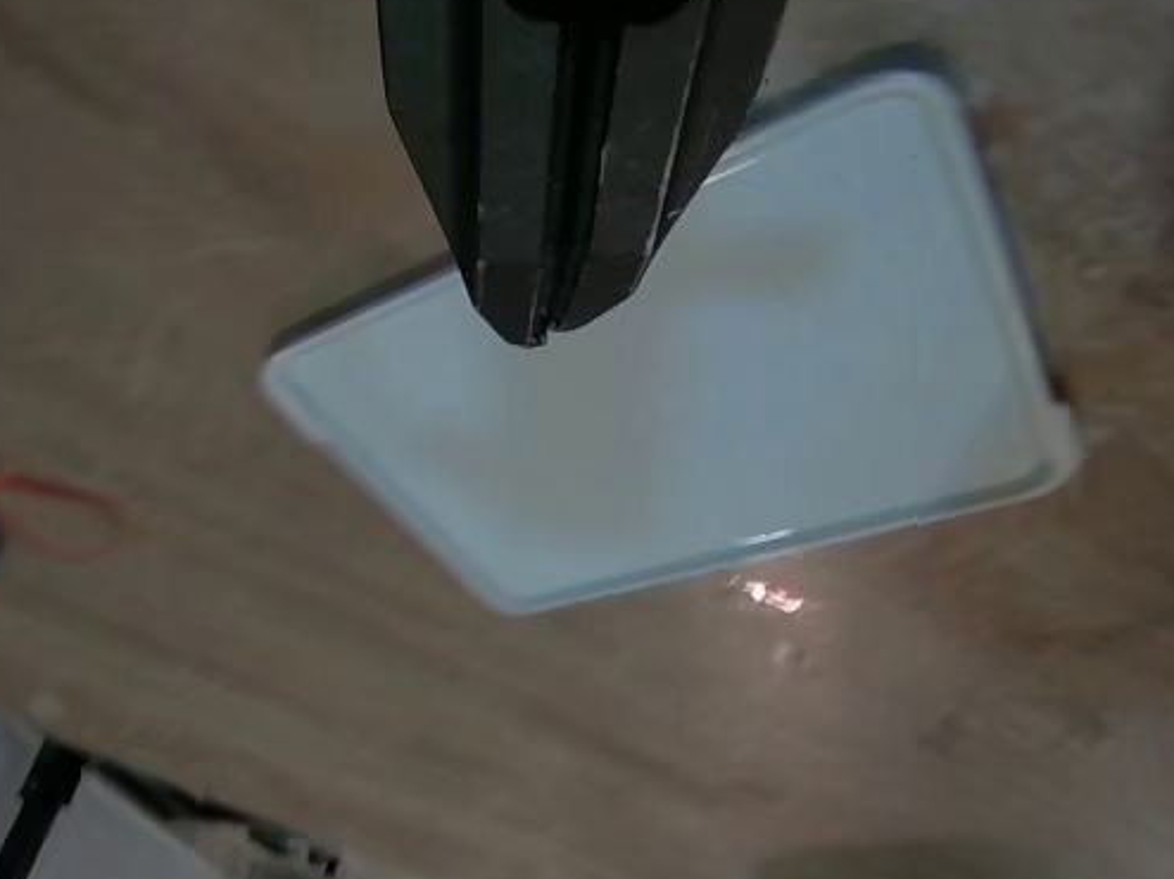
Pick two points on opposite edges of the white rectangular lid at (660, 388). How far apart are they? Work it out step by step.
Physical span ≈ 19.6 cm
Edges: (374, 491), (1010, 264)
Apparent span = √((1010 − 374)² + (491 − 264)²) = 675 px
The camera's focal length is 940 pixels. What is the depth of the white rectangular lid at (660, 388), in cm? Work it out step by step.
Distance from the camera = focal length × physical span ÷ apparent span = 940 × 19.6 ÷ 675 = 27.3 cm
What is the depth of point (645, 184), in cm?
7.8
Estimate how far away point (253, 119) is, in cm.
22.4
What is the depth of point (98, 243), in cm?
25.8
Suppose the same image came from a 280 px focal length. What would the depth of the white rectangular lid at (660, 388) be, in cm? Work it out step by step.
Distance from the camera = focal length × physical span ÷ apparent span = 280 × 19.6 ÷ 675 = 8.1 cm
